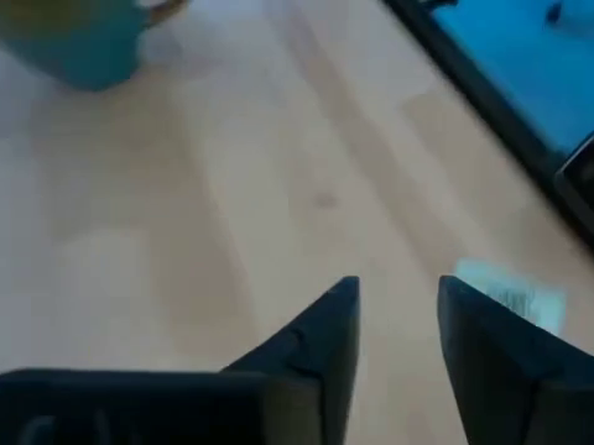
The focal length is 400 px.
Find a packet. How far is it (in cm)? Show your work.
Pixel: (515, 294)
Edges: (457, 262), (564, 316)
Size in pixels = √((564 - 457)² + (316 - 262)²) = 120 px
Real size ≈ 6.3 cm
Distance = focal length · real size / size in pixels = 400 · 6.3 / 120 = 21.0 cm
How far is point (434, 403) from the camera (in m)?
0.197
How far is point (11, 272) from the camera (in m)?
0.230
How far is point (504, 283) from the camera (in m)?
0.224
